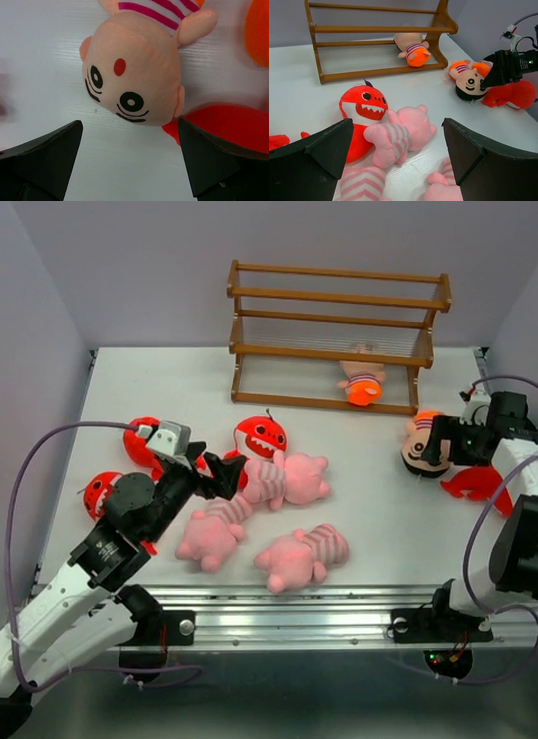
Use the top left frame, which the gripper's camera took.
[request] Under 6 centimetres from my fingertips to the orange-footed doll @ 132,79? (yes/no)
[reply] yes
